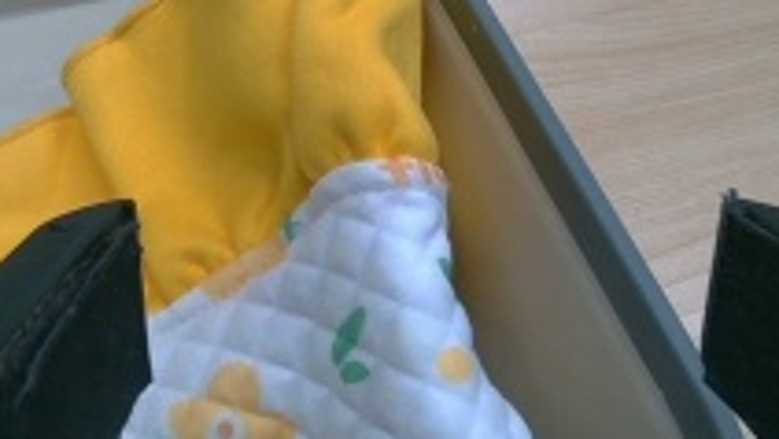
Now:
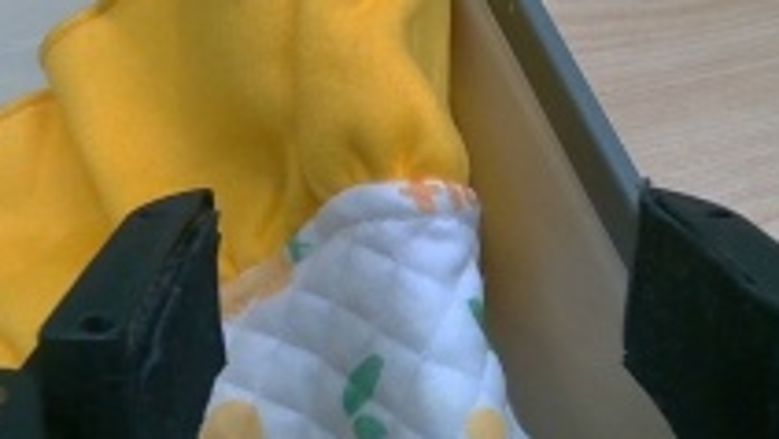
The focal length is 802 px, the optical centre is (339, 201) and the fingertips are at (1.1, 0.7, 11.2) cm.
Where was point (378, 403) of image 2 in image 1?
[362, 349]
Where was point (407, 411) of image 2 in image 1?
[387, 352]
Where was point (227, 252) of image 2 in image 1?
[227, 241]
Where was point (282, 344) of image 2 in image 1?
[278, 312]
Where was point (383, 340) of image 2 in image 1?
[367, 294]
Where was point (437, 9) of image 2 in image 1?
[410, 24]
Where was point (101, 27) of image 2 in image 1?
[118, 49]
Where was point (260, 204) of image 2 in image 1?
[258, 195]
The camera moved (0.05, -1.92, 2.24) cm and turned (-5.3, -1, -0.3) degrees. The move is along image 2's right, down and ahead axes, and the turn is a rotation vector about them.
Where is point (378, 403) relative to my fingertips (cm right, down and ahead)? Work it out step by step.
Match in image 1: (362, 349)
Lens distortion: small
Corrected for the turn = (362, 349) rotated by (5.3, 1, 0.3) degrees = (375, 274)
Shift in y = 274 - 403 = -129 px
Pixels from centre = 274 - 201 = 73 px
Depth = (focal length · move down - pixels from centre · move ahead) / shift = (802 · (-1.92) - 73 · 2.24) / (-129) = (-1539.84 - 163.52) / (-129) = -1703.36 / (-129) = 13.2 cm
Right of the camera = (x - centre x) · depth / focal length = (378 - 339) · 13.2 / 802 = 0.6 cm
Down from the camera = (y - centre y) · depth / focal length = (403 - 201) · 13.2 / 802 = 3.3 cm
Offset = (right, down, depth) - fingertips = (0.6, 3.3, 13.2) - (1.1, 0.7, 11.2) = (-0.5, 2.6, 2.0) cm
Is that point where the fingertips would close? no
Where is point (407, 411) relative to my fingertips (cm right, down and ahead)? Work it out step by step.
Match in image 1: (387, 352)
Lens distortion: small
Corrected for the turn = (387, 352) rotated by (5.3, 1, 0.3) degrees = (400, 277)
Shift in y = 277 - 411 = -134 px
Pixels from centre = 277 - 201 = 76 px
Depth = (focal length · move down - pixels from centre · move ahead) / shift = (802 · (-1.92) - 76 · 2.24) / (-134) = (-1539.84 - 170.24) / (-134) = -1710.08 / (-134) = 12.8 cm
Right of the camera = (x - centre x) · depth / focal length = (407 - 339) · 12.8 / 802 = 1.1 cm
Down from the camera = (y - centre y) · depth / focal length = (411 - 201) · 12.8 / 802 = 3.4 cm
Offset = (right, down, depth) - fingertips = (1.1, 3.4, 12.8) - (1.1, 0.7, 11.2) = (0.0, 2.7, 1.6) cm
Is that point where the fingertips would close? no
